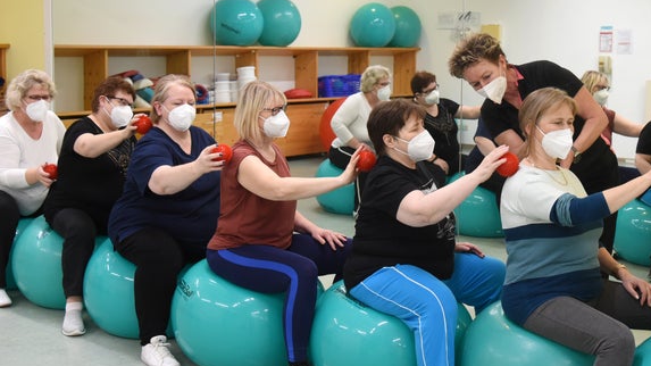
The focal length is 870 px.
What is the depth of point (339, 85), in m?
5.54
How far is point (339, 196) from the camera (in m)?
6.09
